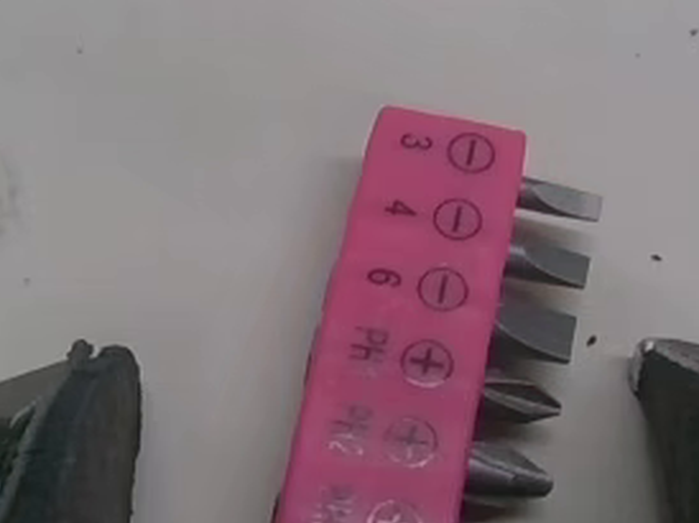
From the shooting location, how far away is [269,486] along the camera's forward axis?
9.4cm

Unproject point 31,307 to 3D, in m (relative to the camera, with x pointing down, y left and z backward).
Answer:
(0.005, 0.034, -0.105)

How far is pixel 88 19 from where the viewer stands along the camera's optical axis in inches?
4.96

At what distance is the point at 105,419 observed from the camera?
0.081 m

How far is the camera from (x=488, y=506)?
0.307 ft

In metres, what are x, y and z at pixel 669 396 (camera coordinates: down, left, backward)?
(0.013, -0.030, -0.095)

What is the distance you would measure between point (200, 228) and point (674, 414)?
2.05 inches

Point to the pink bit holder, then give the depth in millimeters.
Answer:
[414, 363], 90 millimeters

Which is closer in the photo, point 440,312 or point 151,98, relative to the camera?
point 440,312

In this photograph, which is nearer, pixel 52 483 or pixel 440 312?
pixel 52 483

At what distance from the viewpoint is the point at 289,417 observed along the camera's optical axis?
3.84 inches

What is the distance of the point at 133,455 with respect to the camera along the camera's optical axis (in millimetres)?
94

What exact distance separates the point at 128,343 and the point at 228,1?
0.048m

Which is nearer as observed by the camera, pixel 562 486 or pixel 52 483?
pixel 52 483

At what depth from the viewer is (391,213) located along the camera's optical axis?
9.8 cm

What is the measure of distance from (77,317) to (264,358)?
20 millimetres

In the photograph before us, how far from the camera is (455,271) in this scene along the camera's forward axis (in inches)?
3.74

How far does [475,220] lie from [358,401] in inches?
0.86
